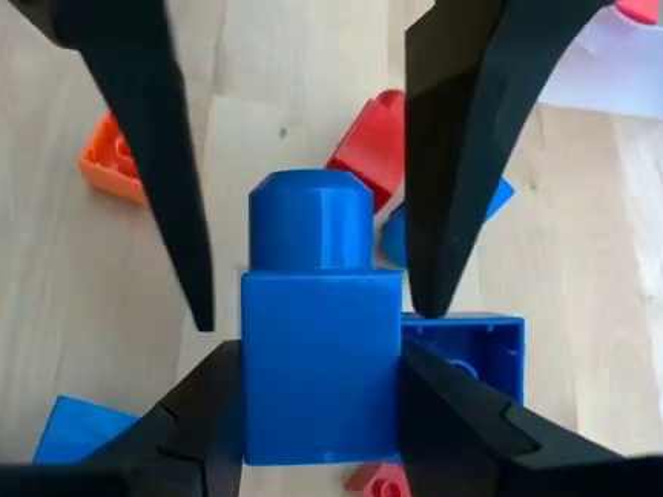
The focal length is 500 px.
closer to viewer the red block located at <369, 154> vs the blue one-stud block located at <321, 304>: the blue one-stud block
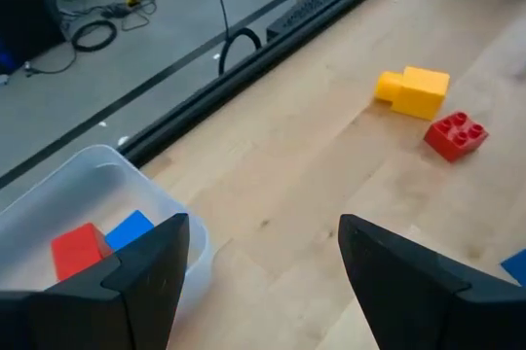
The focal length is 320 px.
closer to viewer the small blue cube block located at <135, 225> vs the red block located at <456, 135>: the small blue cube block
